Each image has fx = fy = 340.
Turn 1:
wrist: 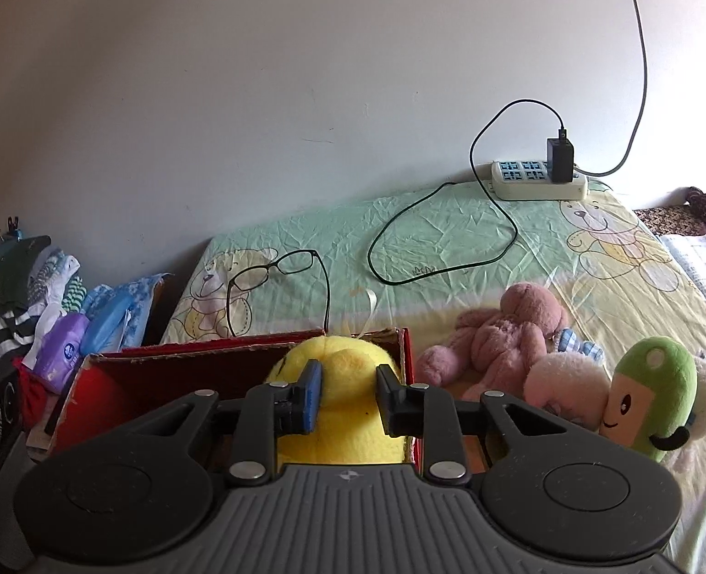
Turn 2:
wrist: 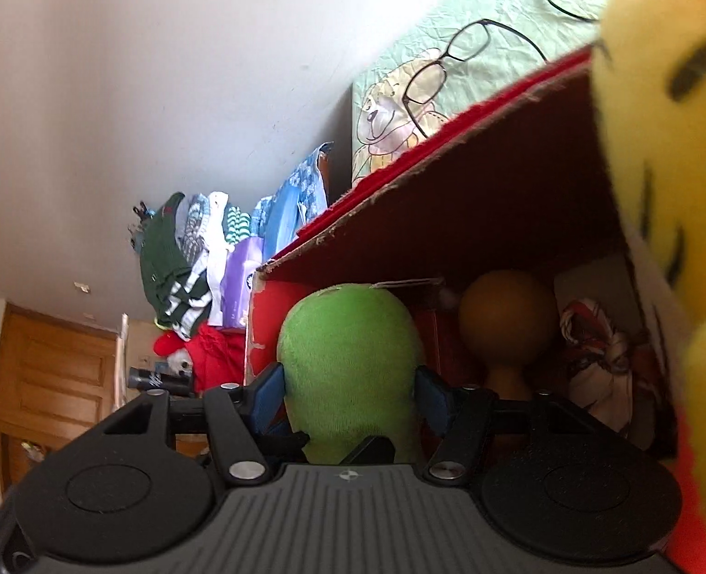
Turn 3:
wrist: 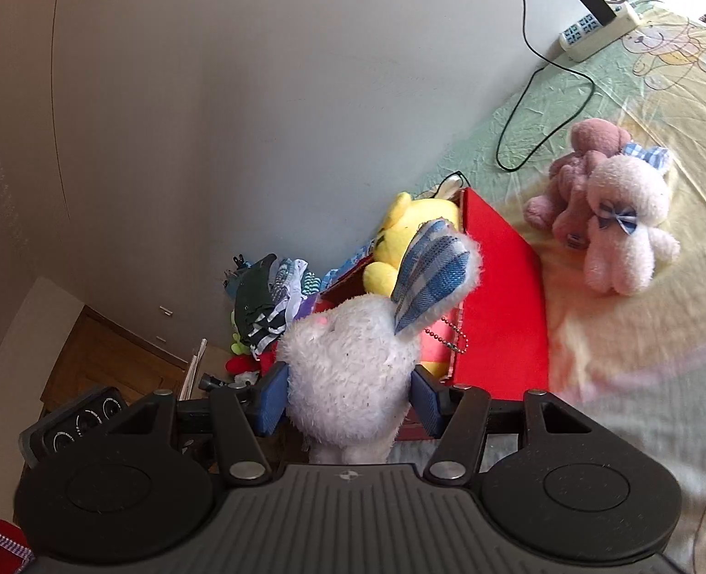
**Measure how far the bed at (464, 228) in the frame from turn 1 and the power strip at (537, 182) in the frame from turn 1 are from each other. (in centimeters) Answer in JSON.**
{"answer_cm": 15.5}

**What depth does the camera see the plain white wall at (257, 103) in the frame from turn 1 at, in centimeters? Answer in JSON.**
{"answer_cm": 47.5}

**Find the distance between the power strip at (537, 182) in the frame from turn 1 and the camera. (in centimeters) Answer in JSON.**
{"answer_cm": 46.9}

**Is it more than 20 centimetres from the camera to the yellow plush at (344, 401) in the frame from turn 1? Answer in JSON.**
{"answer": false}

